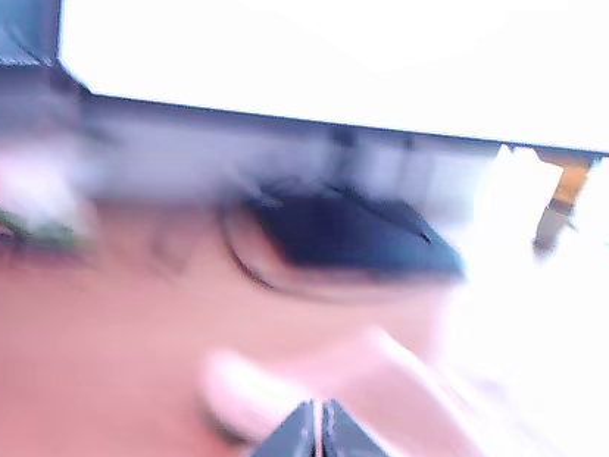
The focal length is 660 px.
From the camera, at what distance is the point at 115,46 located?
0.49m

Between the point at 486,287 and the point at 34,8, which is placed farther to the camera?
the point at 486,287

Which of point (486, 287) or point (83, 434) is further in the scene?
point (486, 287)

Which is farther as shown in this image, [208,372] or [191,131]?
[191,131]

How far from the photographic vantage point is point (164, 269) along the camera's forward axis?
1.554 feet

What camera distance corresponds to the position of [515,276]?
0.60 m

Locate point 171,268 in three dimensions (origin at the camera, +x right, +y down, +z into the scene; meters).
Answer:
(-0.096, 0.029, 0.479)

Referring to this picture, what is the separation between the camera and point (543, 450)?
0.38 metres

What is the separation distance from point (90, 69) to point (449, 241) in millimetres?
354

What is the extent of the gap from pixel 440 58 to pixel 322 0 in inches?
4.63

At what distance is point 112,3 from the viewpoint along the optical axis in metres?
0.48

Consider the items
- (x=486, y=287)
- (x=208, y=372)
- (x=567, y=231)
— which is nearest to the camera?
(x=208, y=372)

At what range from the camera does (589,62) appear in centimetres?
62.6

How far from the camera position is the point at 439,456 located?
1.125ft

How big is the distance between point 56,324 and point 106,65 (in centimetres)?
20.4

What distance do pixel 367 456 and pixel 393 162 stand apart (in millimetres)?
628

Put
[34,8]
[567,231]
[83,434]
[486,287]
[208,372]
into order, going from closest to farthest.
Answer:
[83,434] < [208,372] < [34,8] < [486,287] < [567,231]

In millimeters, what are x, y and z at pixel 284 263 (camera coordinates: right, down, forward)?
(-16, 28, 522)

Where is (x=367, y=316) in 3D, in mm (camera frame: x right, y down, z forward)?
(45, 63, 474)

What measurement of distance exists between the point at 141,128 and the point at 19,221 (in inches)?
7.04

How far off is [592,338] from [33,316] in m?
0.41

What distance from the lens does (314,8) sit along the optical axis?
52.6cm

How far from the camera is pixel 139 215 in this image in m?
0.55
